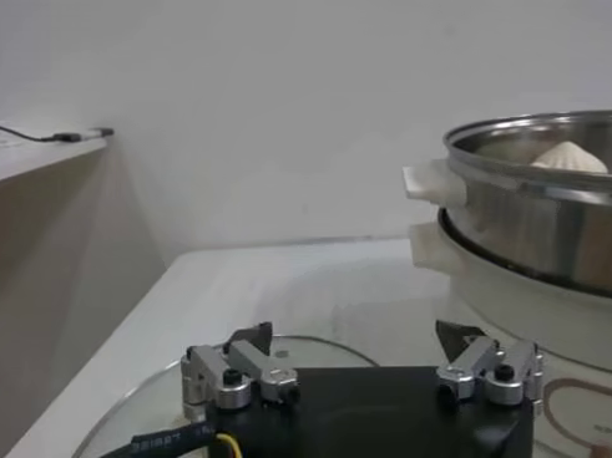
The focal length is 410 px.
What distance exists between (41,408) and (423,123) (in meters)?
0.979

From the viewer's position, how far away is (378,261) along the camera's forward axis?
62.3 cm

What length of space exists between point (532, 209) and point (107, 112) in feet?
2.146

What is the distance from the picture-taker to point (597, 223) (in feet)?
0.711

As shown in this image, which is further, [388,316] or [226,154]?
[226,154]

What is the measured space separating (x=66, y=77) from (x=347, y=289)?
546 mm

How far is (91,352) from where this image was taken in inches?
33.34

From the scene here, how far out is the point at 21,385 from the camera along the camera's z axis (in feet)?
2.942

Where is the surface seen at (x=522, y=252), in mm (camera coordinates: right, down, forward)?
(142, 15, 258)

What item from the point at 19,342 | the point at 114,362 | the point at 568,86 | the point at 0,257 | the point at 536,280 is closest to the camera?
the point at 536,280

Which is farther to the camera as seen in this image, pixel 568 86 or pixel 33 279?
pixel 33 279

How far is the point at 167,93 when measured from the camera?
25.89 inches

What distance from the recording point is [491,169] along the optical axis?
26.5cm

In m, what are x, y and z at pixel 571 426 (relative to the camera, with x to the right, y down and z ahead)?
(0.183, 0.136, 0.266)

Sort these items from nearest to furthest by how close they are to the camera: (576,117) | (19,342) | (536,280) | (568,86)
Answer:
(536,280) → (576,117) → (568,86) → (19,342)

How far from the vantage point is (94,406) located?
0.408 metres

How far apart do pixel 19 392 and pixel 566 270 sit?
1067 mm

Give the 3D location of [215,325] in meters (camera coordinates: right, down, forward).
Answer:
(-0.112, 0.120, 0.514)

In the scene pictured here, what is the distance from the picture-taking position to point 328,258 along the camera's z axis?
2.151 feet

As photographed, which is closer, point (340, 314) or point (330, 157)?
point (340, 314)

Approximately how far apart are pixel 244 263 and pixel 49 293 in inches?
16.35

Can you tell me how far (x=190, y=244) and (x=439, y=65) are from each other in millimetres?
509

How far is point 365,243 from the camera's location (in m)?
0.692
